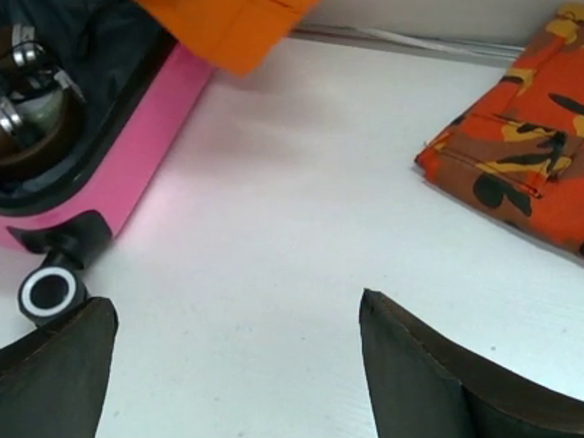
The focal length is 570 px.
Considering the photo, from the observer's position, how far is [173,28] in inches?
20.09

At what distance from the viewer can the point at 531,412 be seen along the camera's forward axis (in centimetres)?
7.3

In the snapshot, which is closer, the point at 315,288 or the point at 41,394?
the point at 41,394

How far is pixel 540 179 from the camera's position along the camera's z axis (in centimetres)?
49.2

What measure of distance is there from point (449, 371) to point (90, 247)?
1.540ft

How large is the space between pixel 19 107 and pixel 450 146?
0.452 meters

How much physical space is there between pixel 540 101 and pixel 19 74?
53.5cm

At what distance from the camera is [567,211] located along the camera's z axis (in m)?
0.475

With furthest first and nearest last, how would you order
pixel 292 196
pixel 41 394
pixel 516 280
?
1. pixel 292 196
2. pixel 516 280
3. pixel 41 394

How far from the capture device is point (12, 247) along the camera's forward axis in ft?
1.754

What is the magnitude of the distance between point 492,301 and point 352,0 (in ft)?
1.335

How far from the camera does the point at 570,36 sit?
58.3 cm

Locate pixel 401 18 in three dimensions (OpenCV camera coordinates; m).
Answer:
(0.129, -0.238, 0.687)

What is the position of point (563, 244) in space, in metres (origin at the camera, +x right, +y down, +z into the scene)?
(0.219, 0.021, 0.474)

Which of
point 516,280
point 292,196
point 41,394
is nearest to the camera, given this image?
point 41,394

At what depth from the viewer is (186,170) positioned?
0.594 m

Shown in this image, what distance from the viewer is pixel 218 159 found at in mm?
598

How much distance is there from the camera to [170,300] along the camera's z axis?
1.648 ft

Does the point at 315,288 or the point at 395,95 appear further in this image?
the point at 395,95

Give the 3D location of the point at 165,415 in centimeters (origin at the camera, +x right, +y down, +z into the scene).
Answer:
(-10.0, 15.5, 43.8)

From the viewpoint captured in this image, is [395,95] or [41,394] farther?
[395,95]

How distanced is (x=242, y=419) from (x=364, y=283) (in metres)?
0.152

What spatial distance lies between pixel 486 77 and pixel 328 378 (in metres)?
0.373
